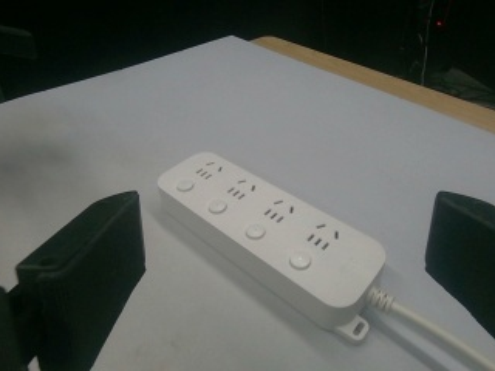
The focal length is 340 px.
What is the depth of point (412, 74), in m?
2.027
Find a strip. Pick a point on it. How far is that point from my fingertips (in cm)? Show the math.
Where the fingertips would meet: pixel (273, 204), depth ≈ 11.2 cm
Strip: pixel (271, 232), depth ≈ 25.6 cm
Forward = object depth − fingertip depth = 25.6 − 11.2 = 14.4 cm
Right of the fingertips ≈ 1.0 cm
Down from the fingertips ≈ 3.0 cm
Total distance = √(forward² + right² + down²) = √(14.4² + 1.0² + 3.0²) = 14.7 cm
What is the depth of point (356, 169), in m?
0.360
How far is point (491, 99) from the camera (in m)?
1.868
